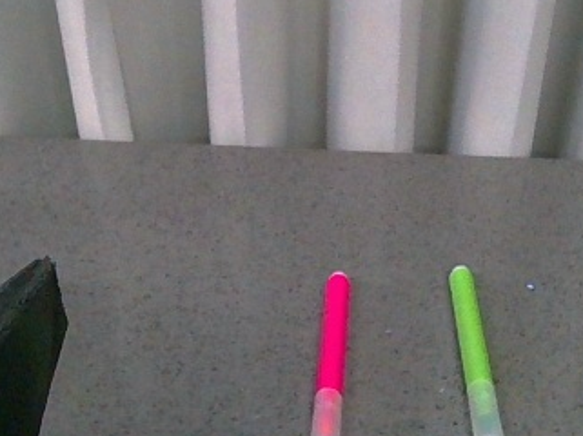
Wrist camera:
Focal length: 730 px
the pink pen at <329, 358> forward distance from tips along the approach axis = 220 millimeters
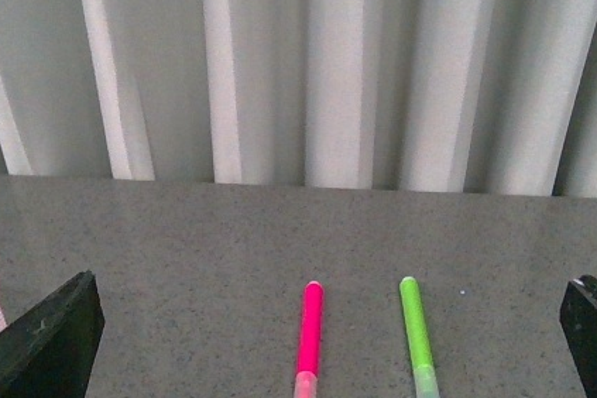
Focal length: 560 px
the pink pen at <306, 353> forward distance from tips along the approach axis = 216 millimeters
